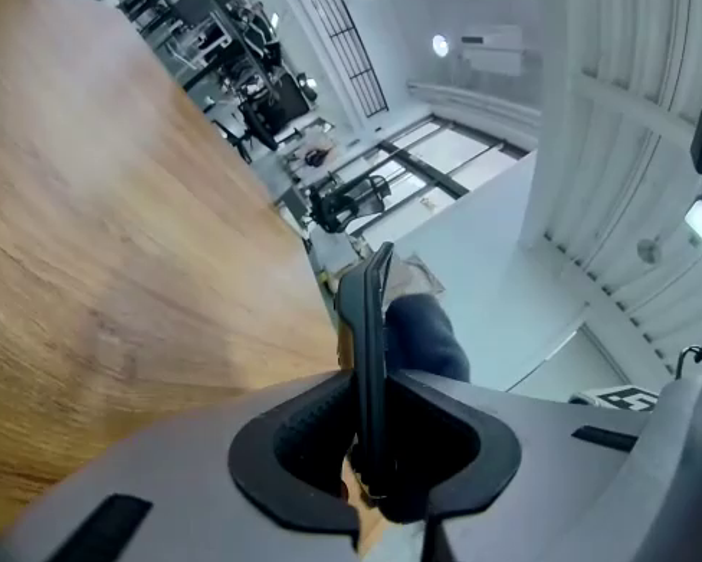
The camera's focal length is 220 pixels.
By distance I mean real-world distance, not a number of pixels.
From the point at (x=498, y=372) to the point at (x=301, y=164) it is 566 centimetres.
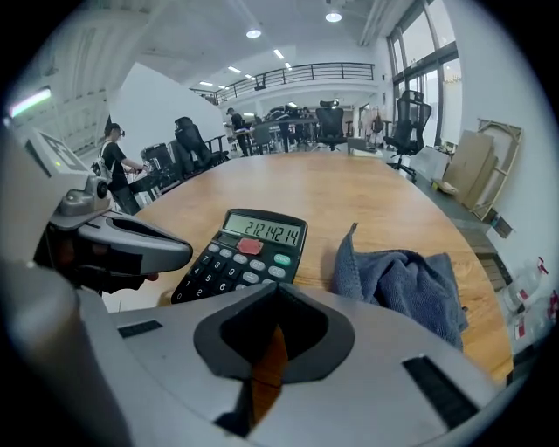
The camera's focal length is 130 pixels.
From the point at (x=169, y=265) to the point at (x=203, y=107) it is 583 centimetres.
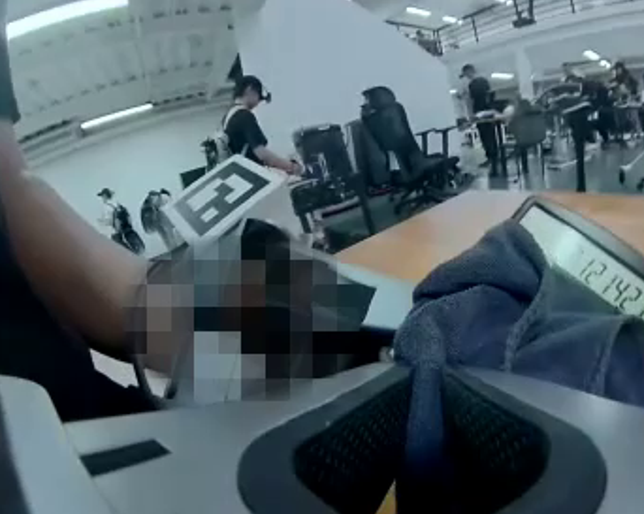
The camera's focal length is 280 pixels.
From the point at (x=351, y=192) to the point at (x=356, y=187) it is 6 centimetres.
